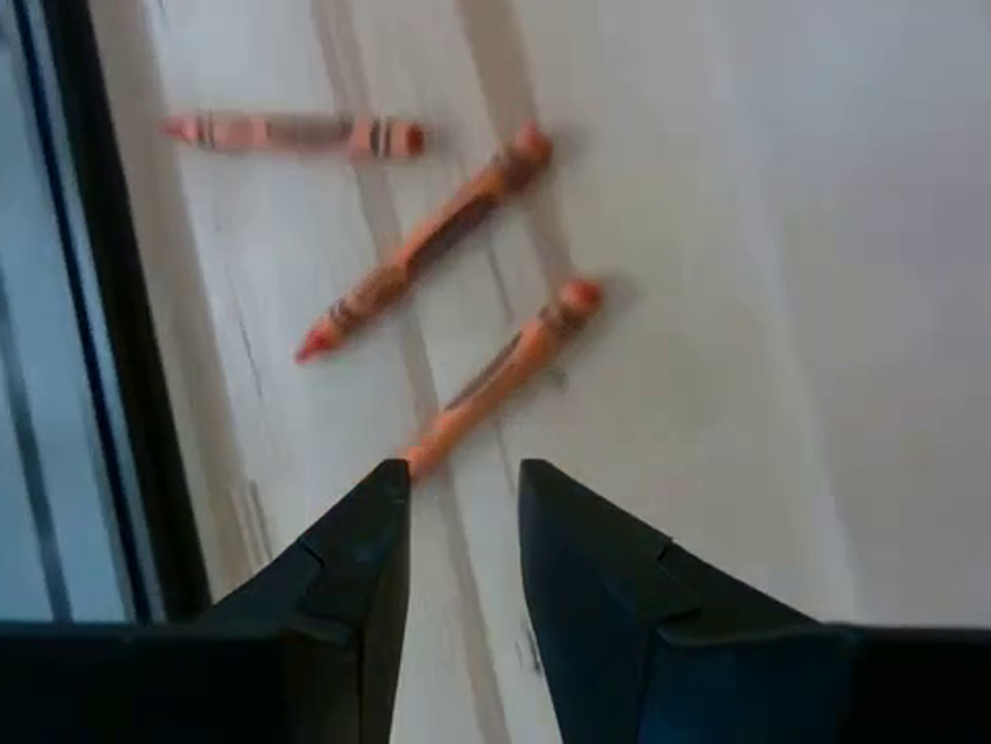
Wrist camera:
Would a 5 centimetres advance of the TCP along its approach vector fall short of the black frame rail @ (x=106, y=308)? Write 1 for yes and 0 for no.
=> 1
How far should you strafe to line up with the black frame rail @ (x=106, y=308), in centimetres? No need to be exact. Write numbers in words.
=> Left eleven centimetres
